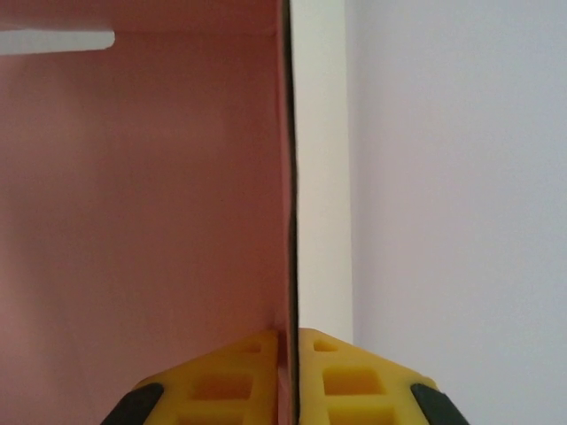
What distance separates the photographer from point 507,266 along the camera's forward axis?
357 millimetres

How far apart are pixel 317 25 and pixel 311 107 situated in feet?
0.210

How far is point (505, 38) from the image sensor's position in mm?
291

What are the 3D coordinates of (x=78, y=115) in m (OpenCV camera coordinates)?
(-0.065, -0.031, 0.109)

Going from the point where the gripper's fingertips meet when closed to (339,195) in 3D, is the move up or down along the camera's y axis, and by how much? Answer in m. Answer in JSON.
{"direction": "up", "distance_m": 0.053}

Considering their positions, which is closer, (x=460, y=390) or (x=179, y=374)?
(x=179, y=374)

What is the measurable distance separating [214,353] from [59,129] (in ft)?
0.284

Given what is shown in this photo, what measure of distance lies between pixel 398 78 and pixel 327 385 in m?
0.342

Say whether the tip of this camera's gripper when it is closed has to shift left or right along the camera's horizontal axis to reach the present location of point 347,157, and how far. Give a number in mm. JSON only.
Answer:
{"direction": "right", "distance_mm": 64}

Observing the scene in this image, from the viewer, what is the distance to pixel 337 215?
0.347 meters

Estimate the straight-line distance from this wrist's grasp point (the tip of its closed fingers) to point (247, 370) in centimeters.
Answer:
2.6

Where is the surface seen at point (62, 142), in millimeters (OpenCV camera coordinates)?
(-71, -22, 110)

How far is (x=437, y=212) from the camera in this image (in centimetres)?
37.4

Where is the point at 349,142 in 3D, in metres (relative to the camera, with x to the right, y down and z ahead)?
(0.067, -0.073, 0.358)

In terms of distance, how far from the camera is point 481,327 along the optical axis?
1.296 feet

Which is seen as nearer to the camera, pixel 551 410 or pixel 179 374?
pixel 179 374

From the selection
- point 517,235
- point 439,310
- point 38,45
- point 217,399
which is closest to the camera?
point 217,399

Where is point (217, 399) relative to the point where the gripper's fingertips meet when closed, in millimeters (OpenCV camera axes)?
(-14, 0, -29)

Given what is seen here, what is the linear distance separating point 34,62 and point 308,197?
0.678 feet

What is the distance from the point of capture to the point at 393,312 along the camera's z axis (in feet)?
1.476

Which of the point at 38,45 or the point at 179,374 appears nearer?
the point at 179,374

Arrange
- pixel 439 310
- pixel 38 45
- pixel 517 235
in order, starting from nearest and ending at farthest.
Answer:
1. pixel 38 45
2. pixel 517 235
3. pixel 439 310

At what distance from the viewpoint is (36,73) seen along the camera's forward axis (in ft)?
0.340

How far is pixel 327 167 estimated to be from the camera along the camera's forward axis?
1.031 ft

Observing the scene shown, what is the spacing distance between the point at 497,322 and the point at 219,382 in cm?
41.2

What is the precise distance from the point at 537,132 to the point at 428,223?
133 millimetres

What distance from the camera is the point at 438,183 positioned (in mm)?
363
